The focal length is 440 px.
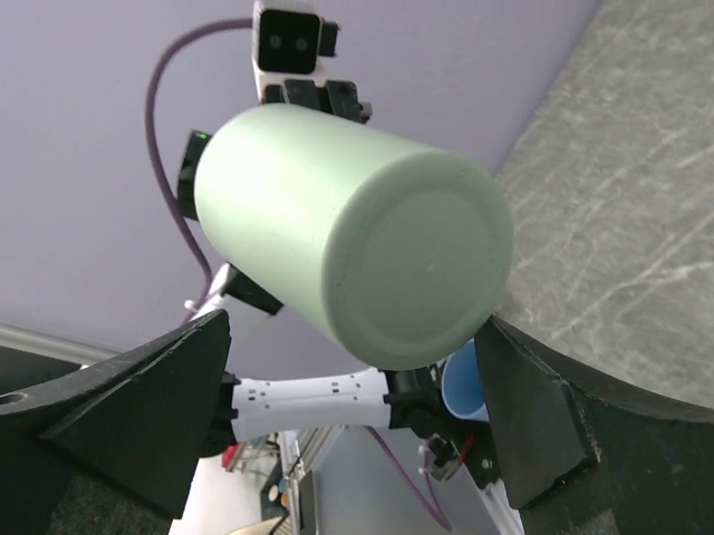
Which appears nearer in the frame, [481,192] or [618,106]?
[481,192]

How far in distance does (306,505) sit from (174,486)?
0.945 m

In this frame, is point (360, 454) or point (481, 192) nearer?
point (481, 192)

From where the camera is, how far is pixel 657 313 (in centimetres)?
45.6

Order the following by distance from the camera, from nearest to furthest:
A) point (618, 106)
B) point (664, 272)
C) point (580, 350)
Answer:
point (664, 272) < point (580, 350) < point (618, 106)

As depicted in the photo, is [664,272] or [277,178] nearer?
[277,178]

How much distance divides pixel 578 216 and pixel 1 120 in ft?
2.616

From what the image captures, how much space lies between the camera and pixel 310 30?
0.294 m

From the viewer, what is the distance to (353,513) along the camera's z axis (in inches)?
31.27

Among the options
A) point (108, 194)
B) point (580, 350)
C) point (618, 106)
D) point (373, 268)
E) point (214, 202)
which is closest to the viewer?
point (373, 268)

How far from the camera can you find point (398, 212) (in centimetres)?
10.6

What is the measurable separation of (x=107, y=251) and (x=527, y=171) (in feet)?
2.276

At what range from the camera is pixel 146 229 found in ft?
2.287

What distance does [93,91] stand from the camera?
0.603 meters

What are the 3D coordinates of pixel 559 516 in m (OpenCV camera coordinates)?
(0.037, 0.048, 0.082)

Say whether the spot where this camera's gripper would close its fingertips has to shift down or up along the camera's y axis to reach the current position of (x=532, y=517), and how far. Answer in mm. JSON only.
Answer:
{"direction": "down", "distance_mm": 37}

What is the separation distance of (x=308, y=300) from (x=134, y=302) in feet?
2.415

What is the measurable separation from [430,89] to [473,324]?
0.669m

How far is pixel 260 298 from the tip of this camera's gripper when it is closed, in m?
0.272

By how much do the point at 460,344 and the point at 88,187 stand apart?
2.296 ft

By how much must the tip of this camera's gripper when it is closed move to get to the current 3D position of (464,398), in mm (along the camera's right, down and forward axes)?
(120, 135, 356)

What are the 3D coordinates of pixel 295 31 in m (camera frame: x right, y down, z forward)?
(-0.047, -0.157, 0.291)

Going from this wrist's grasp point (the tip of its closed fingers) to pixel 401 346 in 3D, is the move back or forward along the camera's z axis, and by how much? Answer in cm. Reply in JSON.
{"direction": "back", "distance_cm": 3.1}

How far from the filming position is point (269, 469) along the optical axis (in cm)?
291.4

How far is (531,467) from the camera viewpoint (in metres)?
0.096

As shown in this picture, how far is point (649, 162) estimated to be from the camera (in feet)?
1.732

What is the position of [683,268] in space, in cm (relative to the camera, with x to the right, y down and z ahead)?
(33.0, 0.3, 44.9)
